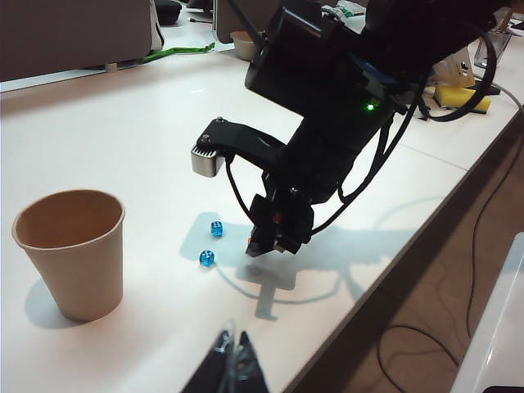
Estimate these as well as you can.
> For a viewer looking at a mirror reflection of this photo, which item sits on the right-hand side, the blue dice located at <206, 258> or the yellow sponge located at <452, 97>?
the blue dice
> In standard image coordinates, where y grows downward, which of the cup located at <68, 232> or the yellow sponge located at <452, 97> has the smaller y value?
the yellow sponge
> If a strip of tape covers one side edge of the picture far enough to hide the cup located at <68, 232> but not the blue dice located at <206, 258>, which edge is it on: left or right?
left
> To line the cup located at <68, 232> up horizontally with the yellow sponge located at <452, 97> in the image, which way should it not slide, right or left?
left
> Should the photographer's focus distance for the yellow sponge located at <452, 97> be set farther or nearer compared with that for the cup located at <68, 232>?
farther
